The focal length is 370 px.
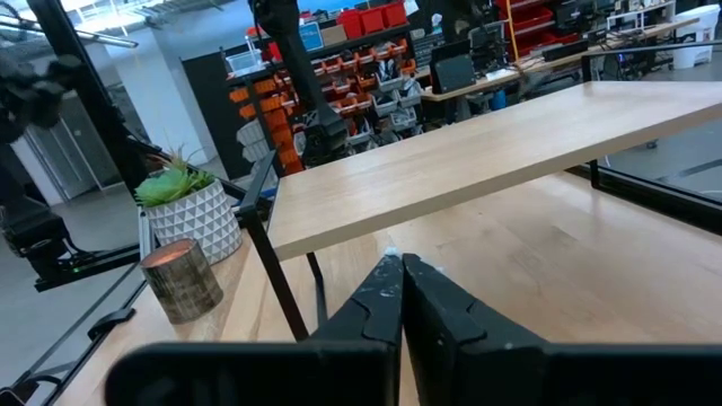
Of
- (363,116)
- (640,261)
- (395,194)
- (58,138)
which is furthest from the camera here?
(58,138)

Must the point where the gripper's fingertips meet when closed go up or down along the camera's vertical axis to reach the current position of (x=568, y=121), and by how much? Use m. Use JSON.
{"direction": "up", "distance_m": 0.096}

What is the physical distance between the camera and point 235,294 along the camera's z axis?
0.510 meters

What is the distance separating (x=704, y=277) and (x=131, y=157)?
825 millimetres

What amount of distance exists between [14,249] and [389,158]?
783mm

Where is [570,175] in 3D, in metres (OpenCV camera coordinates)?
(0.324, -0.049, 0.565)

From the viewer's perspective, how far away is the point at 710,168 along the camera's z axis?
2.128 meters

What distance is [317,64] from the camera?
2.270 metres

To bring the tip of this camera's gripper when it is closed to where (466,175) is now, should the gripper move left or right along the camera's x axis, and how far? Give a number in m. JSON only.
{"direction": "right", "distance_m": 0.068}

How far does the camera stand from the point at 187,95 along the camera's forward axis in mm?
3809

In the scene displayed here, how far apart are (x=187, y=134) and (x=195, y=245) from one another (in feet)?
12.750

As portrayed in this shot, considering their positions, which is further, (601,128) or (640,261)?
(640,261)

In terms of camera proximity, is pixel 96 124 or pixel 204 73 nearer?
pixel 96 124

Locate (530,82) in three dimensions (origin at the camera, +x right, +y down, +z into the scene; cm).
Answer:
(113.5, -83.9, 244.3)

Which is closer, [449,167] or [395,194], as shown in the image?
[395,194]

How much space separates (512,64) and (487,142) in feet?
8.387

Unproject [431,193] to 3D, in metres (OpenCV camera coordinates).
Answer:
(0.049, -0.010, 0.262)

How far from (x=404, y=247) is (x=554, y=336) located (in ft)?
0.769

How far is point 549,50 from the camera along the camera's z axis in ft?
8.225

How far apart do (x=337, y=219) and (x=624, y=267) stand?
0.941 feet

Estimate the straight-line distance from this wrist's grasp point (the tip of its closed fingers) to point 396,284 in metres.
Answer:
0.028

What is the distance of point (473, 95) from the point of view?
2460mm

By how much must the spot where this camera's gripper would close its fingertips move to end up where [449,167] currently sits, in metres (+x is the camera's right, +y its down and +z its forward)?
(0.062, -0.051, 0.194)

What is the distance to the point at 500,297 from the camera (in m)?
0.360

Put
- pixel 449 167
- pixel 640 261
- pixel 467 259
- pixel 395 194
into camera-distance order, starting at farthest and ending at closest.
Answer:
pixel 467 259, pixel 640 261, pixel 449 167, pixel 395 194

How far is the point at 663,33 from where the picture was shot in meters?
2.573

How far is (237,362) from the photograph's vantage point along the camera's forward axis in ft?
0.114
